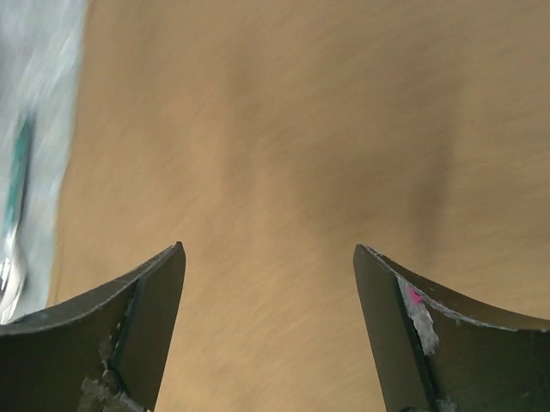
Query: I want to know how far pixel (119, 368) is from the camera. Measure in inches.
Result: About 3.4 inches from the camera.
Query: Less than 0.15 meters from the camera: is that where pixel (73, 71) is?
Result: No.
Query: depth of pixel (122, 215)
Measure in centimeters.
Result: Estimated at 29.9 centimeters.
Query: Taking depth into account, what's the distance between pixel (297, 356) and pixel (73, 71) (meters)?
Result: Straight line: 0.317 meters.
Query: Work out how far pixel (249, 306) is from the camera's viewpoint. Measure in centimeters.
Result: The depth is 26.6 centimeters.
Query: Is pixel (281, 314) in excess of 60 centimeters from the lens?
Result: No.
